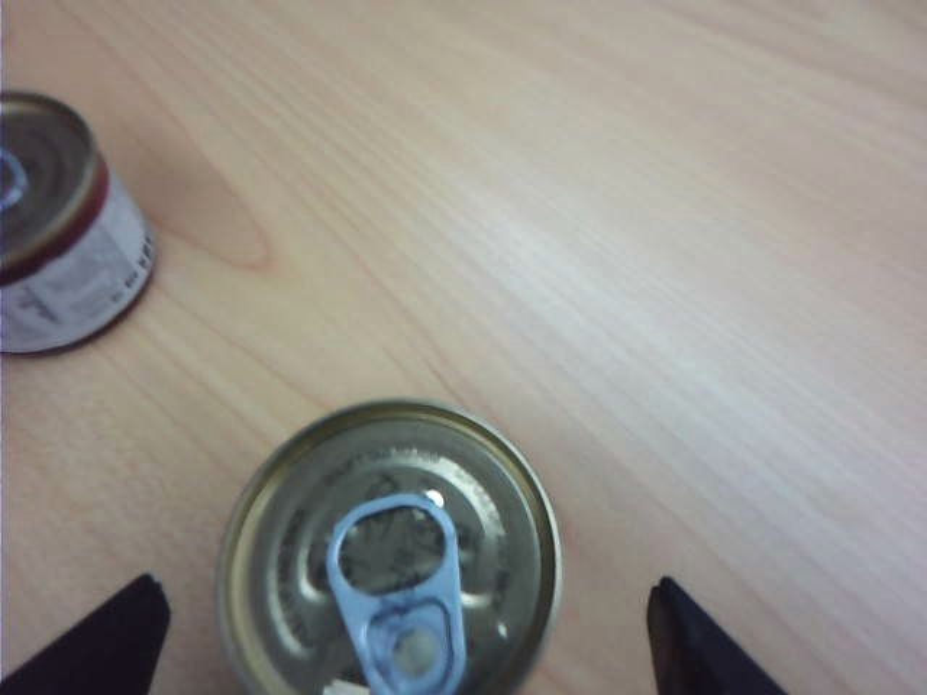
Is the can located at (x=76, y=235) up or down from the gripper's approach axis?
up
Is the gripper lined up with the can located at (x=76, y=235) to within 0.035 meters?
No
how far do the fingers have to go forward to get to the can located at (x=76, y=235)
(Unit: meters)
0.075
